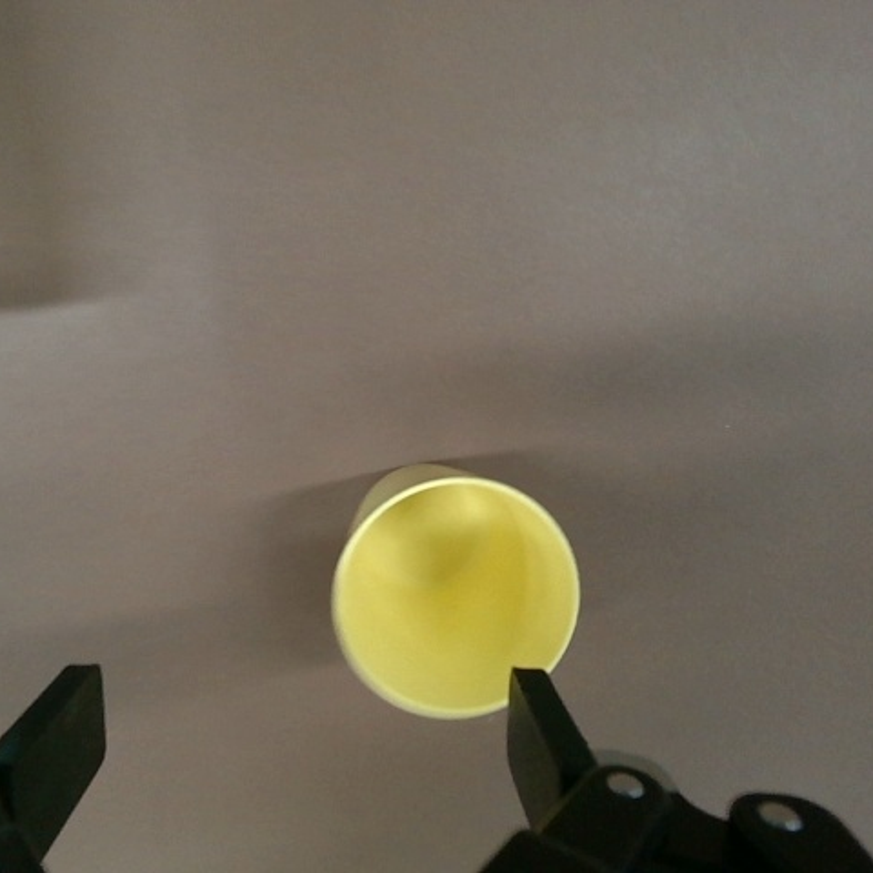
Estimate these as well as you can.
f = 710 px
whats the distance to the cup located at <455, 593> from the gripper fingers
Answer in centimetres. Tell me briefly. Roughly 13.4 cm.
